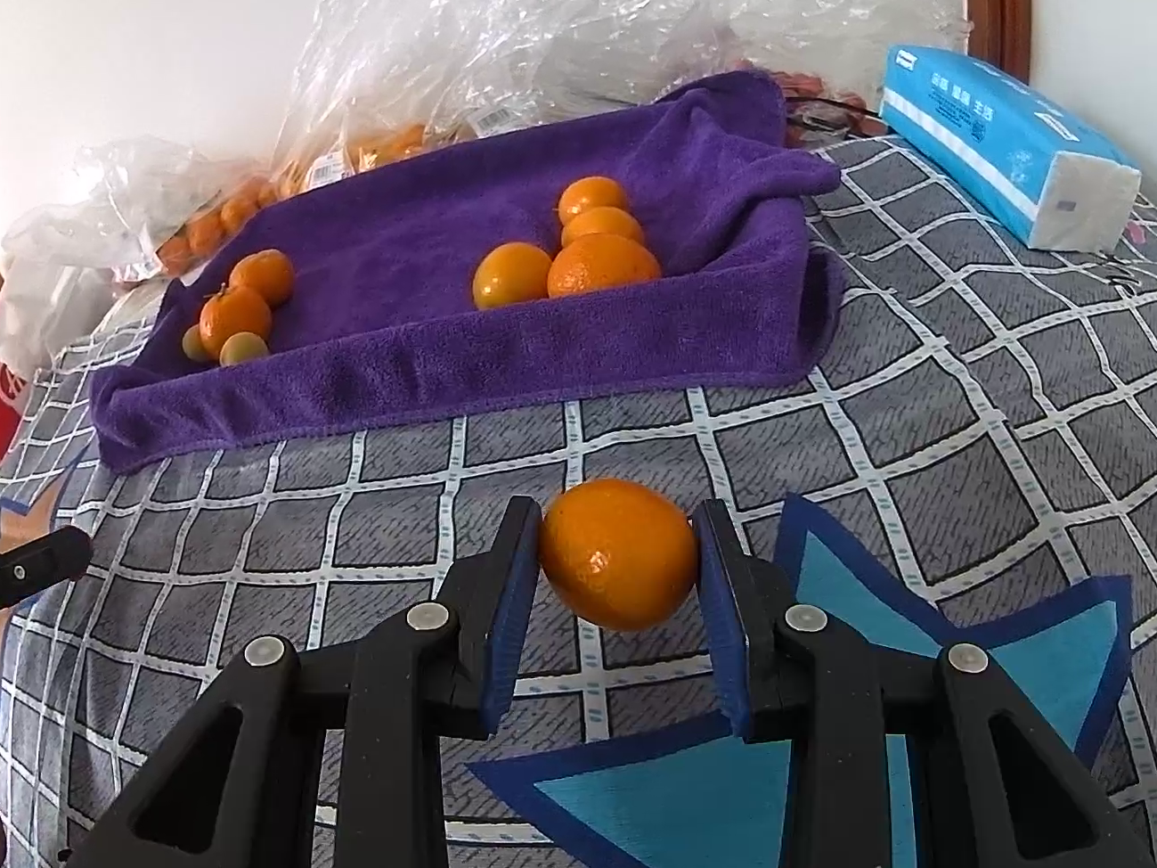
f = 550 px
(1) Width of the orange at (618,557) please.
Solution: 1.3 in.
(2) closer to camera: the blue tissue pack at (1030,159) or the orange at (618,557)?
A: the blue tissue pack B: the orange
Solution: B
